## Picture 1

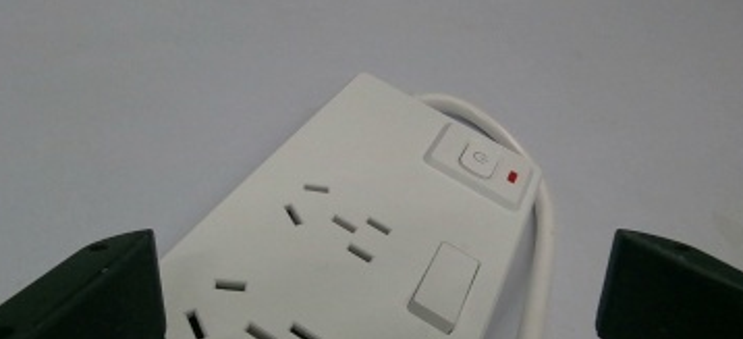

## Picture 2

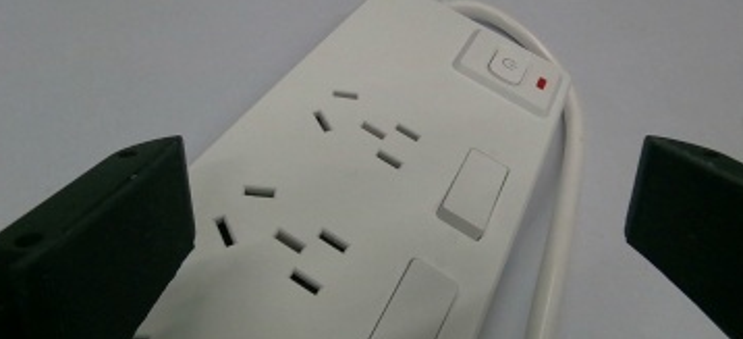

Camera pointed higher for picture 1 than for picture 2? yes
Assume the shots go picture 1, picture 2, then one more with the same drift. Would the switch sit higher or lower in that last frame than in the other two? higher
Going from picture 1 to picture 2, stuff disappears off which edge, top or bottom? top
